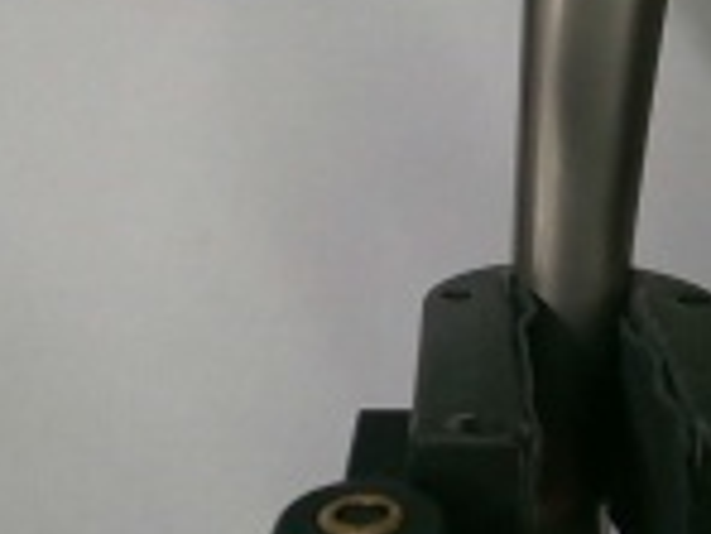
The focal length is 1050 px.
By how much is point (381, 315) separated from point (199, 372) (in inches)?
1.20

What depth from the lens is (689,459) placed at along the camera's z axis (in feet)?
0.225

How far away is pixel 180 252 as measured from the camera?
174 millimetres

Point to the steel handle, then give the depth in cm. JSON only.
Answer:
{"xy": [593, 7], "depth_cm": 7.7}

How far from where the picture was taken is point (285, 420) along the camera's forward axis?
0.166 m

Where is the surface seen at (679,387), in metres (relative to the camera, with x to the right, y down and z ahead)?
(0.024, 0.009, 0.074)

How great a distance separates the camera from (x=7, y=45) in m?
0.185

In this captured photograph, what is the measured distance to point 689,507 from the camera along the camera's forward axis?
0.068 meters

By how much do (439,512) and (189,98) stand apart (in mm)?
125

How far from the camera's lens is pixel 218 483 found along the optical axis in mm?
166

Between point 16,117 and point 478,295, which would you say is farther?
point 16,117

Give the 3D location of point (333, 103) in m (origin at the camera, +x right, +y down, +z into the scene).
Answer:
(-0.003, -0.027, 0.175)

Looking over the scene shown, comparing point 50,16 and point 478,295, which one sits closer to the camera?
point 478,295

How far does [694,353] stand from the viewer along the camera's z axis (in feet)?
0.256

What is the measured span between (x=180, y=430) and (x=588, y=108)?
108 millimetres

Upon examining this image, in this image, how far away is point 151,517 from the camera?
0.547 ft

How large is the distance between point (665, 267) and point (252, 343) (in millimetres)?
67
